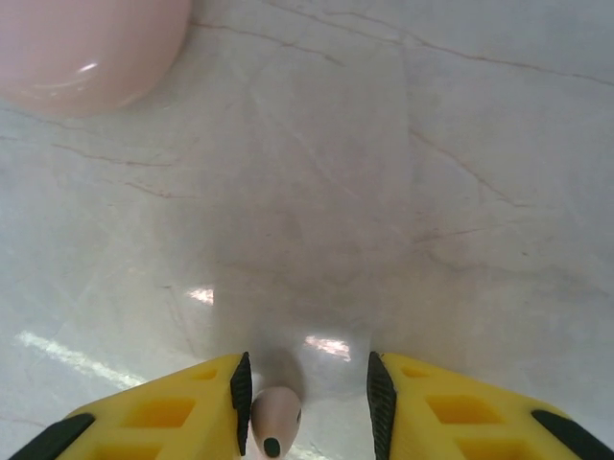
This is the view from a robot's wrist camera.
In this image, the depth of the pale pinkish-beige earbud located at (273, 422) is roughly 8.7 cm.
The point at (178, 46) is at a depth of 6.9 cm.
The point at (150, 193) is at a depth of 8.6 cm.
The camera is separated from the point at (478, 19) by 6.7 cm.
